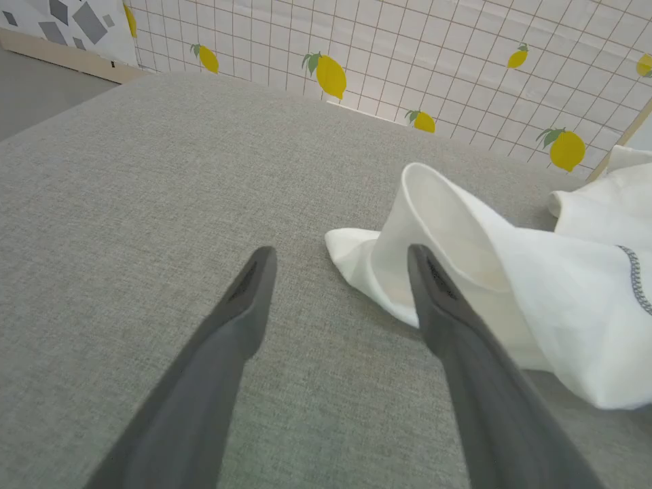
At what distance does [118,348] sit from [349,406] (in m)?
0.10

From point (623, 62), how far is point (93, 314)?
0.87 m

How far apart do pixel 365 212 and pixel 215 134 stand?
0.449 ft

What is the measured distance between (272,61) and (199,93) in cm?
55.3

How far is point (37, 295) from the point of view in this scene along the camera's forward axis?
14.8 cm

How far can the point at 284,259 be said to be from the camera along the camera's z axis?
0.18m

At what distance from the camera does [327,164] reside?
249 mm

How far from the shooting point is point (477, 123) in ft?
2.42

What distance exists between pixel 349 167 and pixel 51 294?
0.19 meters

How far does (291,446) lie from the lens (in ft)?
0.40

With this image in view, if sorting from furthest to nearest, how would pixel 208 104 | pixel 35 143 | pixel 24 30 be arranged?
pixel 24 30
pixel 208 104
pixel 35 143

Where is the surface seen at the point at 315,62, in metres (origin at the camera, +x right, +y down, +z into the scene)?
(-0.024, -0.421, 0.754)

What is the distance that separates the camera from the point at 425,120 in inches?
30.22

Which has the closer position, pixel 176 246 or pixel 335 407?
pixel 335 407

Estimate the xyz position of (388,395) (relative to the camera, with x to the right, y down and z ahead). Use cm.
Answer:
(2.5, 6.2, 13.8)

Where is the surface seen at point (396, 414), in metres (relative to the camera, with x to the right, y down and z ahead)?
(0.028, 0.067, 0.134)

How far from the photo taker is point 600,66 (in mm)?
599

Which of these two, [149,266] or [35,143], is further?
[35,143]

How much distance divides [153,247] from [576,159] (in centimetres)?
87.3

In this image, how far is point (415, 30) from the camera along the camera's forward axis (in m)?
0.65

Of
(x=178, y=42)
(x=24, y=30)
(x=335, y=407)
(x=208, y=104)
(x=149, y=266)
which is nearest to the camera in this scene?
(x=335, y=407)

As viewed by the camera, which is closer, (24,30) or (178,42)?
(178,42)

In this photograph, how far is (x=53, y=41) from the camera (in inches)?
35.94
